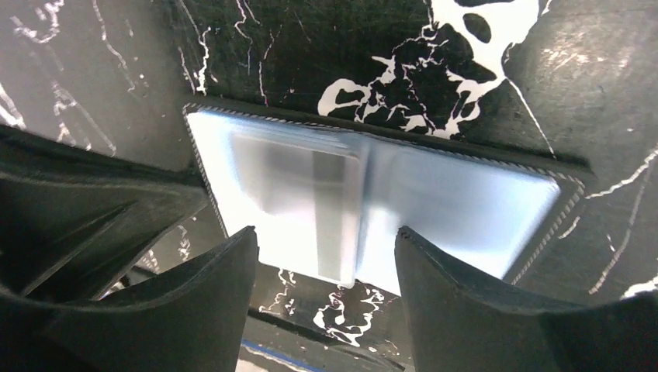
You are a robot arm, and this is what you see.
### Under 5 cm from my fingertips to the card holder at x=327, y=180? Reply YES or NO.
YES

